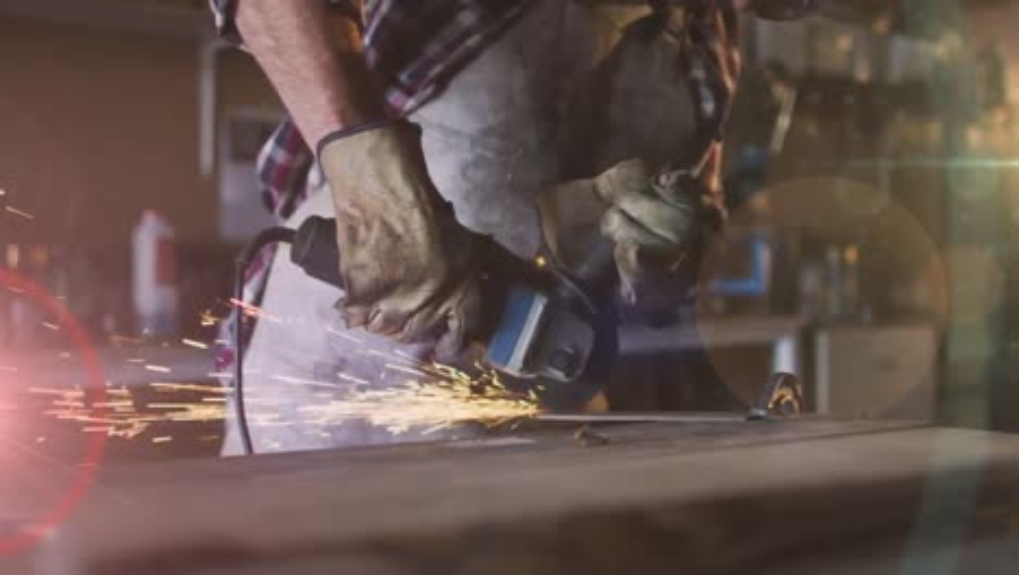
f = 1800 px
Question: How far does the grinder handle @ [318, 251] sit from the metal workpiece @ [760, 410]?
Answer: They're about 0.37 m apart.

Question: How wide must the gripper open to fit around the angle grinder @ [521, 316]?
Answer: That'd be about 0.10 m.

Question: What's the camera depth reading for the metal workpiece @ [760, 410]?
Answer: 1.42 m.

